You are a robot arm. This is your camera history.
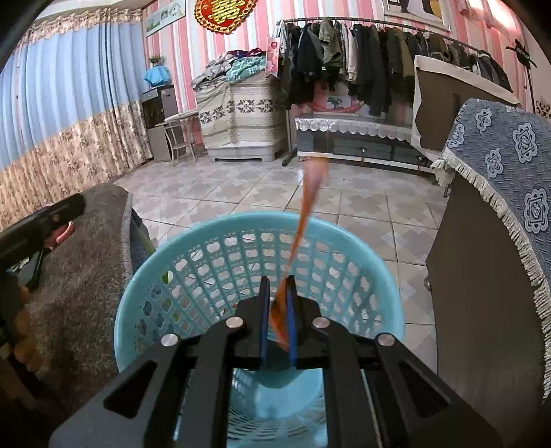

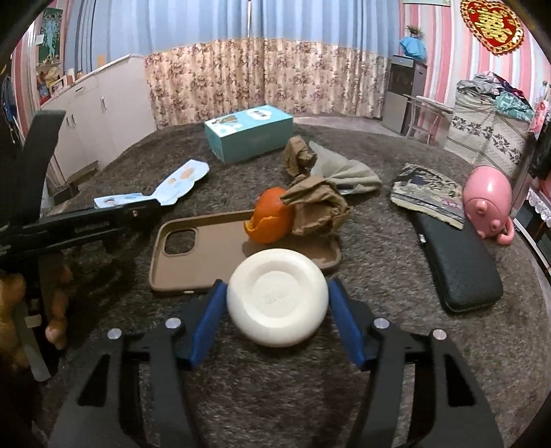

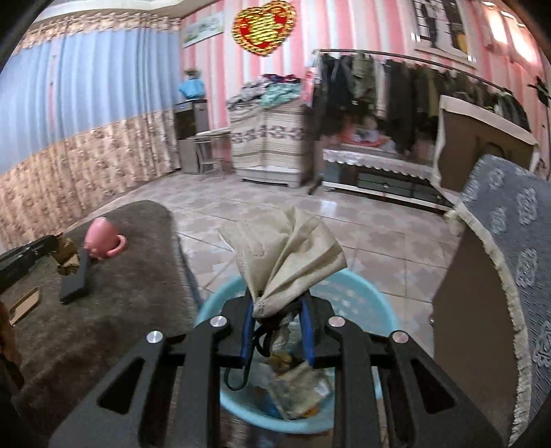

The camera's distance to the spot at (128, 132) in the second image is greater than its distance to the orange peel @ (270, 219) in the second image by 113.4cm.
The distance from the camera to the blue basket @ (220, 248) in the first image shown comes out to 25.5cm.
